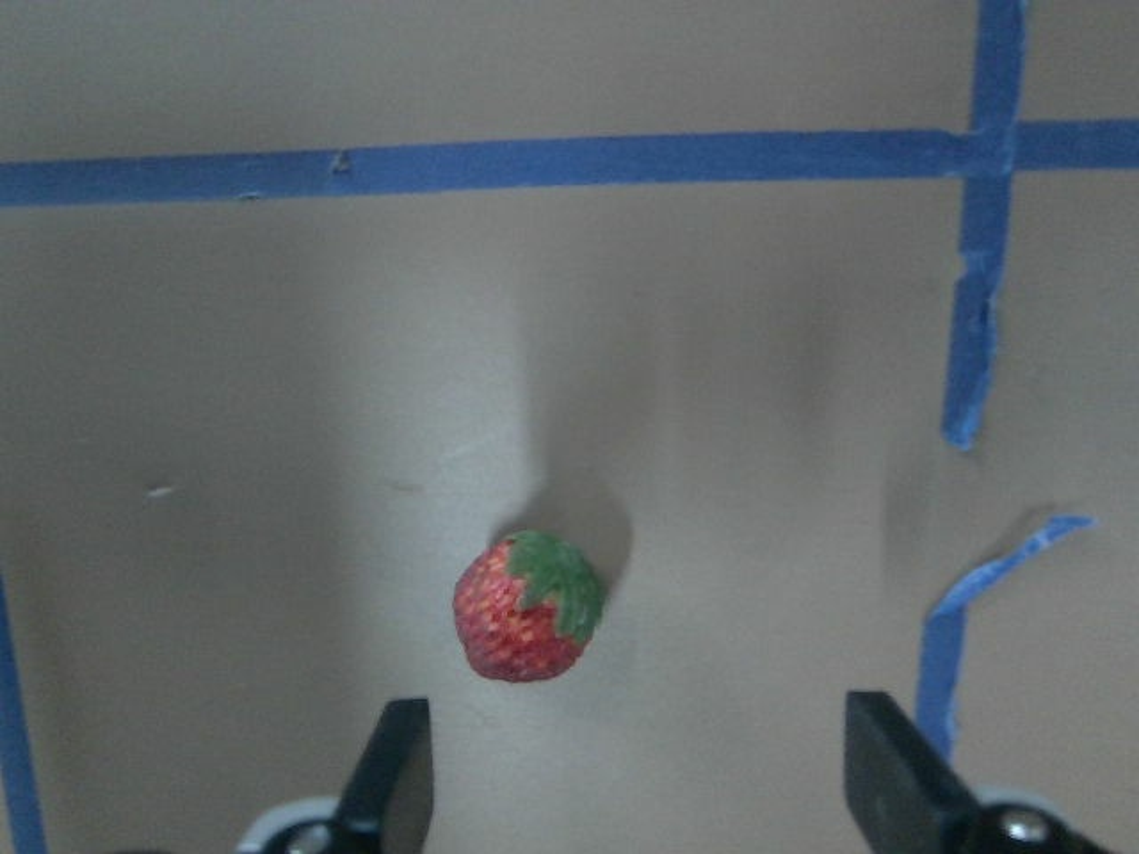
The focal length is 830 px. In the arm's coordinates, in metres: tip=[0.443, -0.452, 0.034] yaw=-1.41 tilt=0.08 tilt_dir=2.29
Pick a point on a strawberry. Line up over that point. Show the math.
Strawberry: pixel (531, 595)
Spot straight below the gripper: (635, 645)
Gap right in the image ~ -0.021 m
Gap up in the image ~ 0.022 m
Image right, in the arm's axes = (cos(yaw), sin(yaw)) = (cos(-1.41), sin(-1.41)) = (0.160, -0.987)
Image up, in the arm's axes = (-sin(yaw), cos(yaw)) = (0.987, 0.160)
Move = gap right * image right + gap up * image up = -0.021 * (0.160, -0.987) + 0.022 * (0.987, 0.160) = (0.018, 0.024) m
New position = tip + move = (0.443, -0.452) + (0.018, 0.024) = (0.461, -0.428) m
Length of the move = sqrt(0.018**2 + 0.024**2) = 0.030 m
Already lined up (within 0.02 m)? 0.030 >= 0.02, so no
